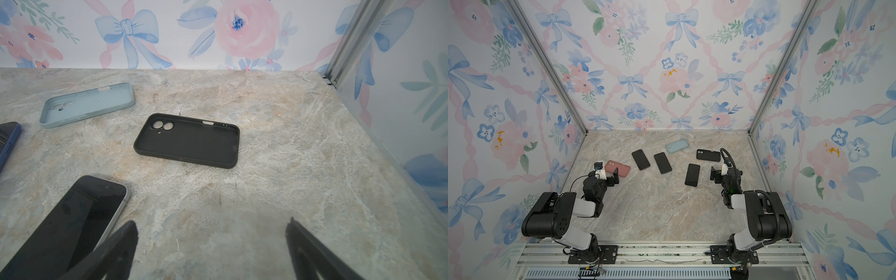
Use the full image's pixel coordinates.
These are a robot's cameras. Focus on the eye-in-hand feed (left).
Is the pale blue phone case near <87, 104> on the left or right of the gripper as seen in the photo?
left
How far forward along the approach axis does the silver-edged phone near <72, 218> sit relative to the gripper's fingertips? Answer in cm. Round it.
approximately 5 centimetres
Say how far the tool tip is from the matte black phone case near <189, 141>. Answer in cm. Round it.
approximately 16 centimetres
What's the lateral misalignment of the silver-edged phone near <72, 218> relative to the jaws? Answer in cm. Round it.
left by 14 centimetres
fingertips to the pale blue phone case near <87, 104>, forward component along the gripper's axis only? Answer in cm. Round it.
approximately 24 centimetres
